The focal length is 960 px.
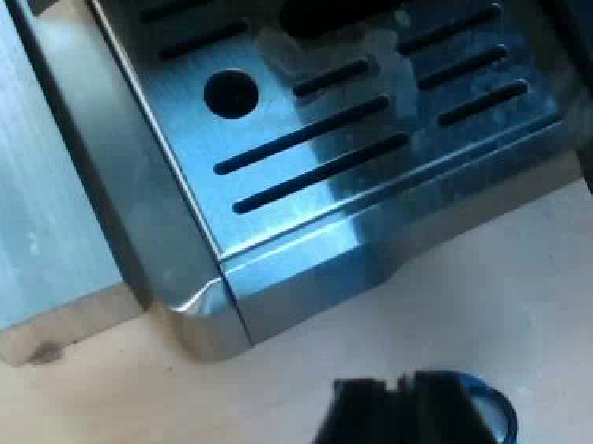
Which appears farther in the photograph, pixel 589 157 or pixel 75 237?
pixel 75 237

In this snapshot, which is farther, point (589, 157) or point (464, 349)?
point (464, 349)

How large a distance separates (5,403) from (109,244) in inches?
3.05

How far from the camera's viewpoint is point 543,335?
37.5cm

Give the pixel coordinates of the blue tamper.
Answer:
(487, 406)

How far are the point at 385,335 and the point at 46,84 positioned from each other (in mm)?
157

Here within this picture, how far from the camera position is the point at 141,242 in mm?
330

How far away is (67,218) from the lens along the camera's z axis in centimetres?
33.4

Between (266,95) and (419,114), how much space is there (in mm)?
55

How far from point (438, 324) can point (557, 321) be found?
0.048 metres

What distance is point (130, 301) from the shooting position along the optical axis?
0.352m

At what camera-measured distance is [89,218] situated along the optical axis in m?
0.333

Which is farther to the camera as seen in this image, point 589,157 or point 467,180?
point 467,180

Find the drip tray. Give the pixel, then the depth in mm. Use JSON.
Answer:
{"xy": [350, 135], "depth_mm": 338}

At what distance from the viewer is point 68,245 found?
331 millimetres

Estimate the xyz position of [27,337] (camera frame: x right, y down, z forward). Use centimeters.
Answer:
(-9.2, 4.0, 34.1)

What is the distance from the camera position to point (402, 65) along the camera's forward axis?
347 millimetres

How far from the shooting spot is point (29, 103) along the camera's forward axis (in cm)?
34.6

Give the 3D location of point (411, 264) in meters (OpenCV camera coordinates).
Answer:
(0.046, 0.017, 0.384)
